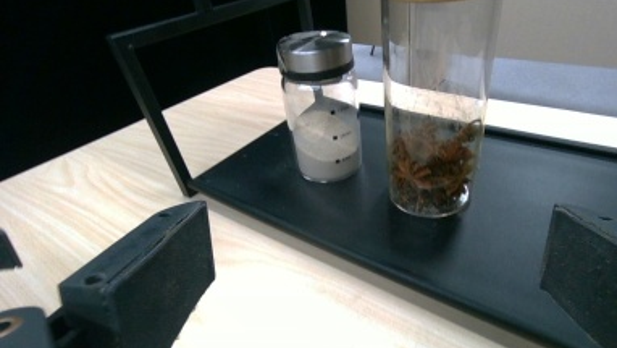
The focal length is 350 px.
The real-world width of the spice jar at pixel (x=315, y=52) is close to 0.05 meters.
The maximum extent of the spice jar at pixel (x=315, y=52) is roughly 0.12 meters.
The range from the camera to the spice jar at pixel (x=315, y=52) is 0.23 meters.
